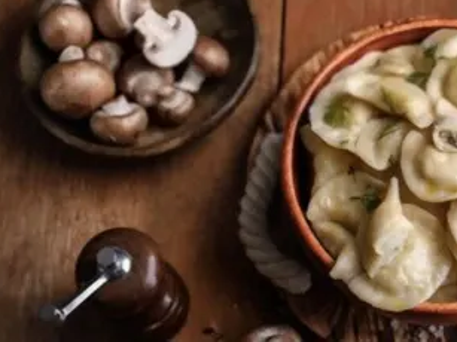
> Depth of the bowl of dumplings seen at <442, 171> from the viewer?
[1] 175.5 centimeters [2] 94.4 centimeters [3] 50.8 centimeters
2
> Along the viewing direction, how far away is the mushroom cap seen at <76, 88>?
[1] 105.8 centimeters [2] 199.5 centimeters [3] 56.1 centimeters [4] 29.7 centimeters
1
> Camera-to-orange clay bowl seen at <402, 37> range?
[1] 22.5 centimeters [2] 105.5 centimeters [3] 48.7 centimeters
2
> In this picture, how far from the camera is pixel <171, 115>?
[1] 59.1 centimeters [2] 107.9 centimeters
2
> So how far away from us is the dumpling seen at <401, 268> in this picture?
[1] 27.8 centimeters [2] 94.4 centimeters [3] 51.2 centimeters [4] 173.9 centimeters
2
> Looking at this photo, what's the depth of pixel <61, 142>?
[1] 108.9 centimeters [2] 50.0 centimeters
1
